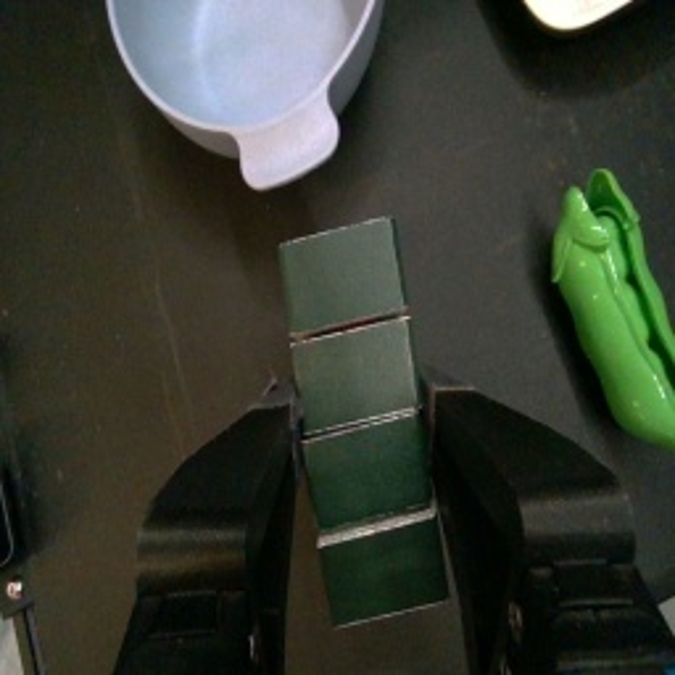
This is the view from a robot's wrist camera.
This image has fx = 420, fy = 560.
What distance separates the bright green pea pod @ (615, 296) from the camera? 162 mm
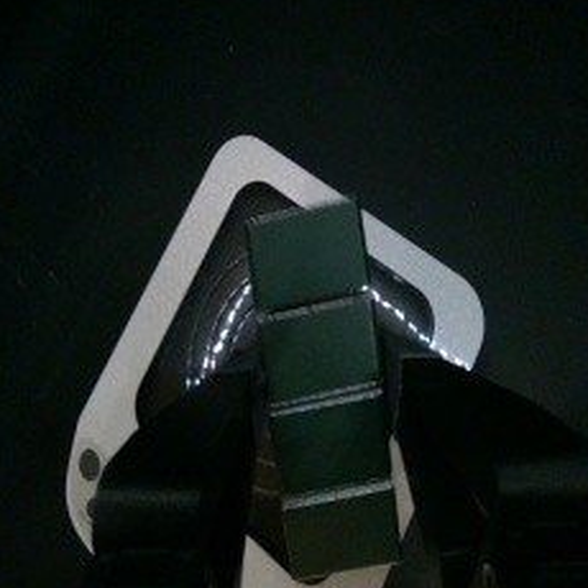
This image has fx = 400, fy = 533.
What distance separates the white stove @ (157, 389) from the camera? 207 mm
